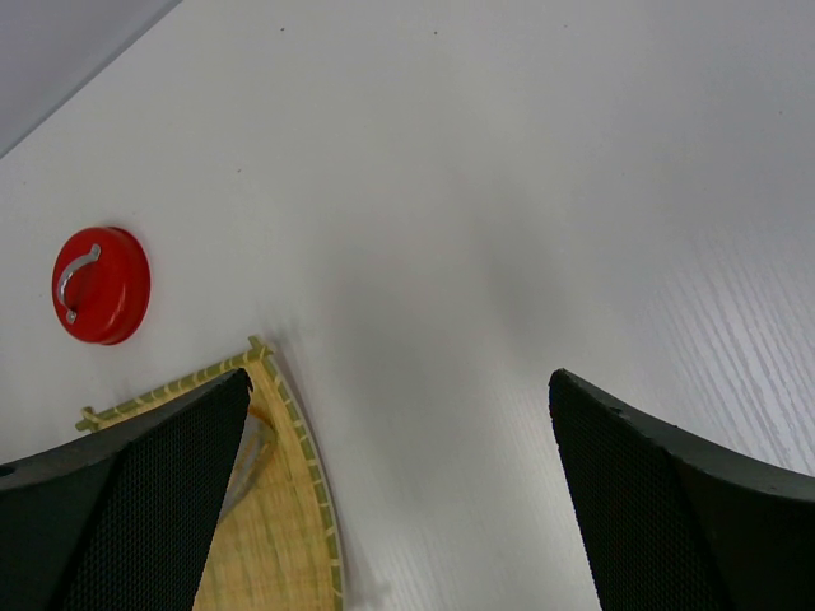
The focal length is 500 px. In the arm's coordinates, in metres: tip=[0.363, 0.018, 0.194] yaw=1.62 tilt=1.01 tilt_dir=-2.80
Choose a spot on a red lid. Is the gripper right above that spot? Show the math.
Red lid: pixel (99, 283)
Going straight down, the gripper lands at: (517, 361)
Offset right in the image ~ -0.357 m
Offset up in the image ~ 0.063 m
Image right, in the arm's axes = (cos(yaw), sin(yaw)) = (cos(1.62), sin(1.62)) = (-0.049, 0.999)
Image up, in the arm's axes = (-sin(yaw), cos(yaw)) = (-0.999, -0.049)
Move = offset right * image right + offset up * image up = -0.357 * (-0.049, 0.999) + 0.063 * (-0.999, -0.049) = (-0.045, -0.360) m
Goal = tip + move = (0.363, 0.018) + (-0.045, -0.360) = (0.318, -0.342) m
Distance to move = sqrt((-0.045)**2 + (-0.360)**2) = 0.363 m
Lined up (within 0.02 m)? 0.363 >= 0.02, so no
